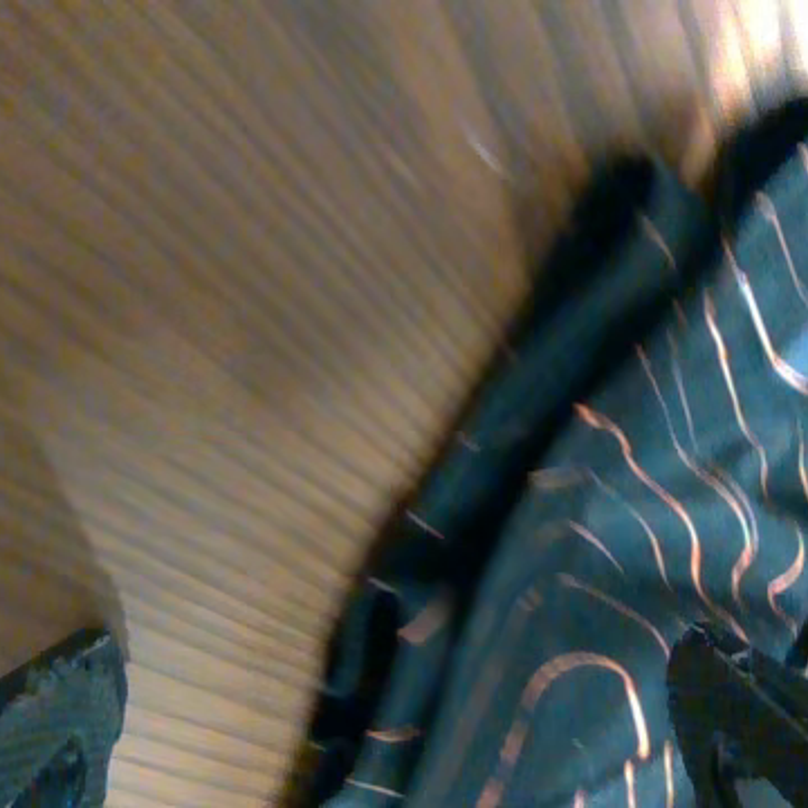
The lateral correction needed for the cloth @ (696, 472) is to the right.
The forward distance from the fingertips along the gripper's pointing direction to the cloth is five centimetres.
